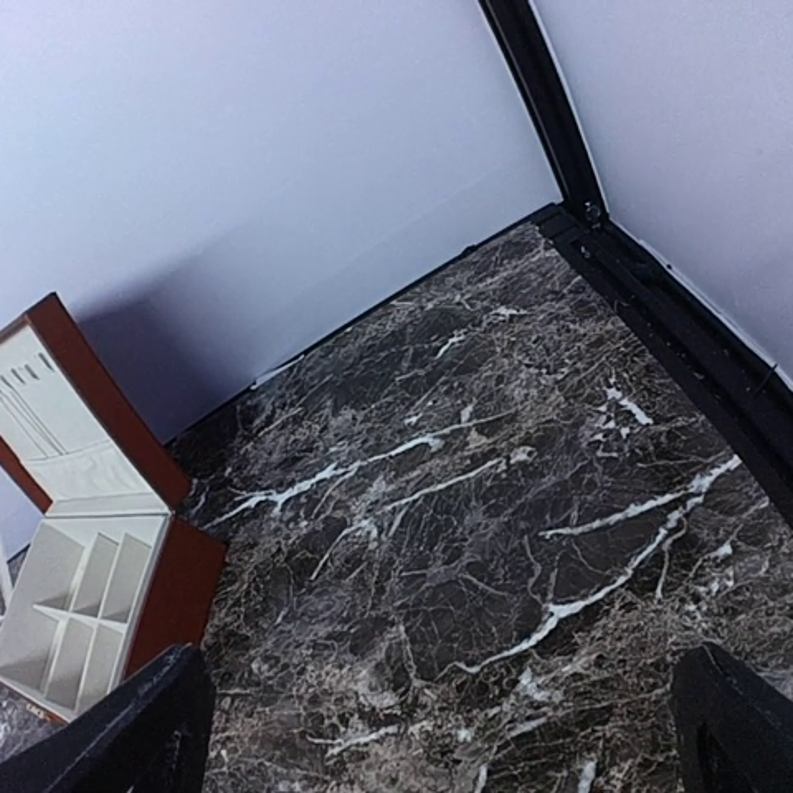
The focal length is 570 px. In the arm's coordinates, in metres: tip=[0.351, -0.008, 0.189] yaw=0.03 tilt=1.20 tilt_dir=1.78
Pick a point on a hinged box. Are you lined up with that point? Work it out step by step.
Hinged box: at (116, 585)
Spot straight below the gripper: (609, 746)
Gap right in the image ≈ -0.362 m
Gap up in the image ≈ 0.119 m
Image right, in the arm's axes = (cos(yaw), sin(yaw)) = (cos(0.03), sin(0.03)) = (1.000, 0.030)
Image up, in the arm's axes = (-sin(yaw), cos(yaw)) = (-0.030, 1.000)
Move = gap right × image right + gap up × image up = -0.362 × (1.000, 0.030) + 0.119 × (-0.030, 1.000) = (-0.366, 0.108) m
Goal = tip + move = (0.351, -0.008) + (-0.366, 0.108) = (-0.015, 0.100) m
Length of the move = √((-0.366)² + 0.108²) = 0.382 m
Lined up (within 0.02 m)? 0.382 ≥ 0.02, so no
